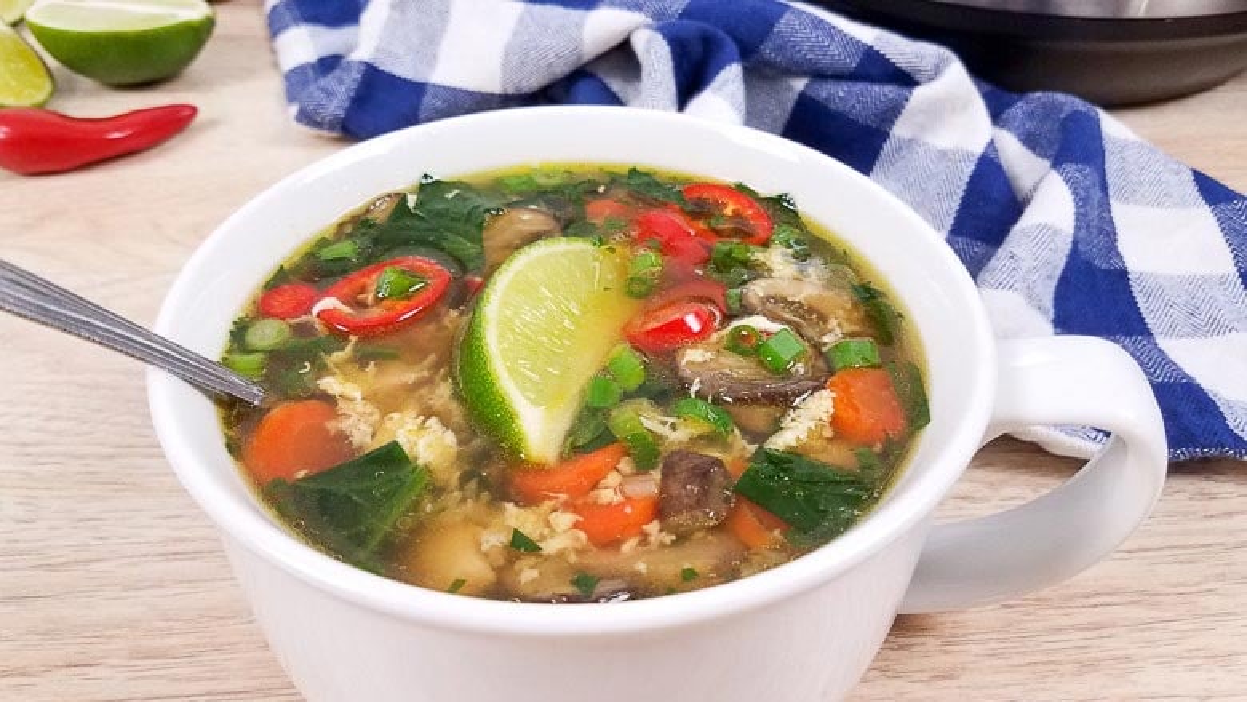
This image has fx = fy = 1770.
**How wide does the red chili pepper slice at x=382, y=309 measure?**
0.013 meters

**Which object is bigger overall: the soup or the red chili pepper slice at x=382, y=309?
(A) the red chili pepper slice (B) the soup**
(B) the soup

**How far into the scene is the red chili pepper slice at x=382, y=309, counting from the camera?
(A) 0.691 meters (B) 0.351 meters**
(B) 0.351 meters

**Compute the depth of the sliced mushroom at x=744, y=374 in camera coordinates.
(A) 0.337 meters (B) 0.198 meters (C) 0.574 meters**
(A) 0.337 meters

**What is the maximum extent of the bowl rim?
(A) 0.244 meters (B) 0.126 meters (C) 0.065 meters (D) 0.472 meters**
(B) 0.126 meters

